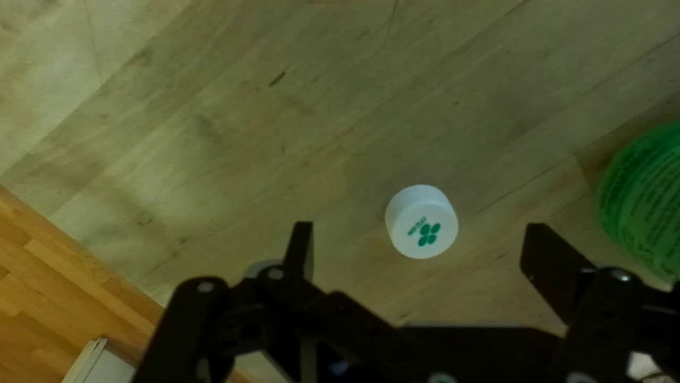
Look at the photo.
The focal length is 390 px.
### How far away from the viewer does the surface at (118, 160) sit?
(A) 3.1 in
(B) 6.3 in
(B)

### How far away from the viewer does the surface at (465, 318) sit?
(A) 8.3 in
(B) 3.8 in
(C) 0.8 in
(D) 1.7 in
(A)

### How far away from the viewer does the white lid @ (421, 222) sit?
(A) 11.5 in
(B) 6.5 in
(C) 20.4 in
(B)

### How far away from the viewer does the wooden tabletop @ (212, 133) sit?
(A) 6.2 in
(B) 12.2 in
(A)

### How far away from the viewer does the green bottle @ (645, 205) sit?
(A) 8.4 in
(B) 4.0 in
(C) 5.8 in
(C)

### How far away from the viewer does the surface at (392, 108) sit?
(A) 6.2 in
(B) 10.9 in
(A)

